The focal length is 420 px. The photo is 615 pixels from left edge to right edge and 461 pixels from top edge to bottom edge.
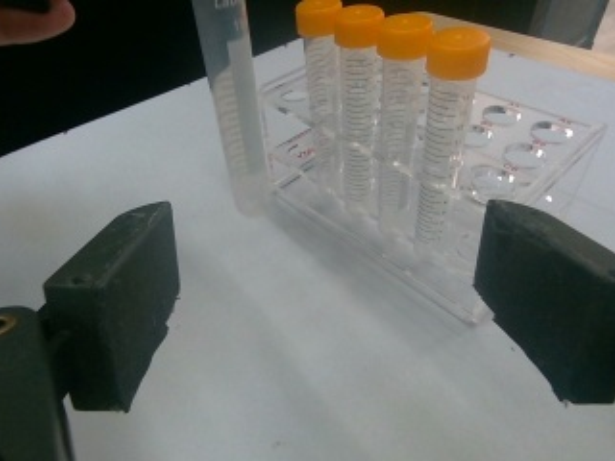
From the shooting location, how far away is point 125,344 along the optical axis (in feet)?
0.240

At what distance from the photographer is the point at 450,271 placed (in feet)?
0.716

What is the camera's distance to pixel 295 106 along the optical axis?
228 mm

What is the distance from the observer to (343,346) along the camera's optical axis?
0.200m

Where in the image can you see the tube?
(231,106)

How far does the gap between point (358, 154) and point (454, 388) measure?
116 mm

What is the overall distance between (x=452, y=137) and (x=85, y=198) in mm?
253

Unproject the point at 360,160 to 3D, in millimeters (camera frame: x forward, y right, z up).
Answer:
(212, 27, 35)

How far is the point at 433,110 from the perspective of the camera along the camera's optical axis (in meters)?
0.160

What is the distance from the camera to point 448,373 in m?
0.186

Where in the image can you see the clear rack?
[529,158]

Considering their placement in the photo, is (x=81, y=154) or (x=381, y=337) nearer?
(x=381, y=337)

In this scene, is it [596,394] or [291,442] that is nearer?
[596,394]

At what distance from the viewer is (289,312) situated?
0.709ft

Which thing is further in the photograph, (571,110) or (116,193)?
(571,110)

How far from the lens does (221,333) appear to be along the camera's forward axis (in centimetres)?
21.0

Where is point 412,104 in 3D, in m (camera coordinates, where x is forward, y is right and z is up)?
(0.171, 0.043, 0.051)

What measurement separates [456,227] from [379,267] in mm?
53
